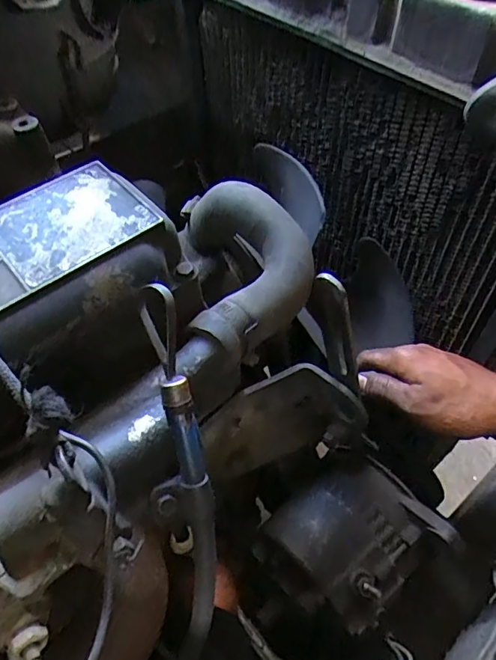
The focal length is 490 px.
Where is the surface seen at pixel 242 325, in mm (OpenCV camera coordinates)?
(-4, -3, 305)

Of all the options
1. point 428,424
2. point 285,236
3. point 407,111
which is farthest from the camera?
point 407,111

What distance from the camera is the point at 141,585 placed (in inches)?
11.51

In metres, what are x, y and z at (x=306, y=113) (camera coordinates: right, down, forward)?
(0.061, -0.228, 0.512)

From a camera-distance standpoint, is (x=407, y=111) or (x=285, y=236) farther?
(x=407, y=111)

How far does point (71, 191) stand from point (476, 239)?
1.134 feet

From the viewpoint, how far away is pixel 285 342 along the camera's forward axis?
44.3 centimetres

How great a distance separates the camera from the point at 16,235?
0.279m

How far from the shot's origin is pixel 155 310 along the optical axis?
0.818 ft

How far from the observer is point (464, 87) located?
0.355 m

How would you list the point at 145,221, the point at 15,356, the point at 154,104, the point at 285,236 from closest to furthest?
the point at 15,356
the point at 145,221
the point at 285,236
the point at 154,104

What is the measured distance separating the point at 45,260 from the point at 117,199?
59mm

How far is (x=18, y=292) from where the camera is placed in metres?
0.253

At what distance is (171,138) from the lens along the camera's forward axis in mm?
740

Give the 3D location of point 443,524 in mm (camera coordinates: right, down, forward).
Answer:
(153, 152, 379)

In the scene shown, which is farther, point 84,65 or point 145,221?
point 84,65

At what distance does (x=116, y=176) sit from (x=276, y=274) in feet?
0.395

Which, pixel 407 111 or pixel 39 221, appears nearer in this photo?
pixel 39 221

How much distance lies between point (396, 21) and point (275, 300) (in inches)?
9.95

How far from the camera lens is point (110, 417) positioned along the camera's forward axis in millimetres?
272

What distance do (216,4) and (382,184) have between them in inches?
10.66

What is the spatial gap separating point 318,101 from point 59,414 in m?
0.421

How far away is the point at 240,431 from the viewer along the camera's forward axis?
43.2cm
